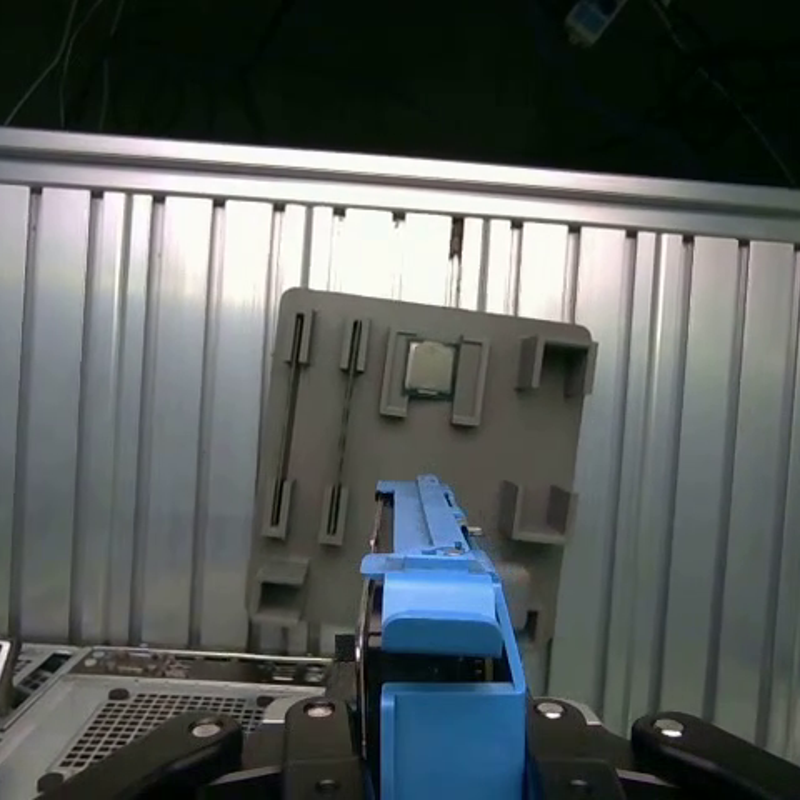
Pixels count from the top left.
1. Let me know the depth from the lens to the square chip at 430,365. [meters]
0.425
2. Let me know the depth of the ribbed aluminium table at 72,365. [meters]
0.430
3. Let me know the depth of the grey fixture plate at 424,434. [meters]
0.433
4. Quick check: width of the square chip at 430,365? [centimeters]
3.0
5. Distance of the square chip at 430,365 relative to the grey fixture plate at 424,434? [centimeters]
4.5
